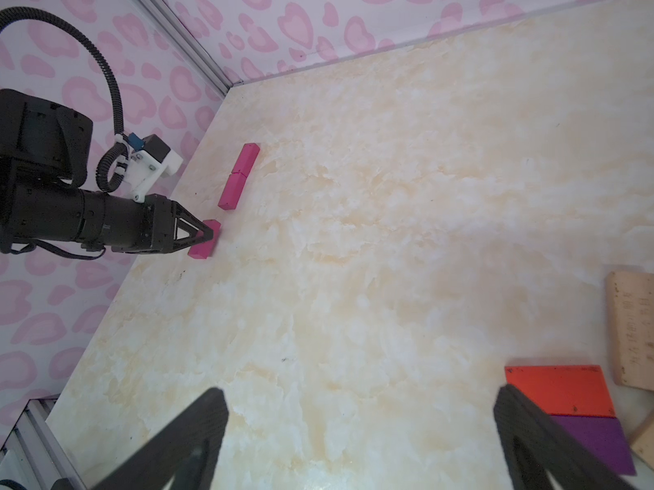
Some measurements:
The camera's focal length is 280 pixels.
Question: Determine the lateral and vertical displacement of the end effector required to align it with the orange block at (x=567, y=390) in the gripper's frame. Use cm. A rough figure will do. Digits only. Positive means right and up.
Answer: +15, -8

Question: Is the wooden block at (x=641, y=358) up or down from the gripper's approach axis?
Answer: down

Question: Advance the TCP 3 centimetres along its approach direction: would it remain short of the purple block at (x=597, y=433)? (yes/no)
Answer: yes

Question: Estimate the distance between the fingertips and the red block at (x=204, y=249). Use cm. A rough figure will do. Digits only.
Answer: 41

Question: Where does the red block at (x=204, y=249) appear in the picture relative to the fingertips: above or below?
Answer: above

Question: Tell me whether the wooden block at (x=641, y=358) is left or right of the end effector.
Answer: right

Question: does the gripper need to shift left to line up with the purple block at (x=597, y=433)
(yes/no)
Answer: no

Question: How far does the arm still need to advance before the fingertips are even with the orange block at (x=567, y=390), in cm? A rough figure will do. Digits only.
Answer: 7

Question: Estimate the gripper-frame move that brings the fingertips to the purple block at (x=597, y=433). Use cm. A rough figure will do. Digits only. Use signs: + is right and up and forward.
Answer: +16, -10, +5

